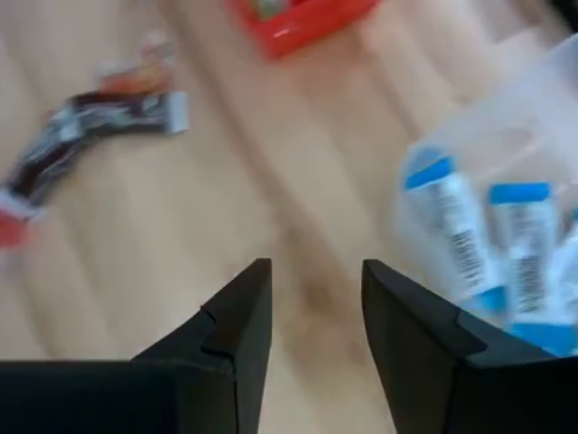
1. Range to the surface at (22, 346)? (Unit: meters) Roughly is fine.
About 0.24 m from the camera.
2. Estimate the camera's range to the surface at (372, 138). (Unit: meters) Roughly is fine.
Estimated at 0.25 m.
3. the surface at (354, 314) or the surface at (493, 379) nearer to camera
The surface at (493, 379) is closest.
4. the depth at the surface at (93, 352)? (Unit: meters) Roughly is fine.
Estimated at 0.24 m.
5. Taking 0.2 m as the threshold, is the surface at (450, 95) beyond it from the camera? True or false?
true
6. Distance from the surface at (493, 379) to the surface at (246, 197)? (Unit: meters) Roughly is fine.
Estimated: 0.21 m.
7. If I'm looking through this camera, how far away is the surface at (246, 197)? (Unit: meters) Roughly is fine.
The surface at (246, 197) sits about 0.25 m away.
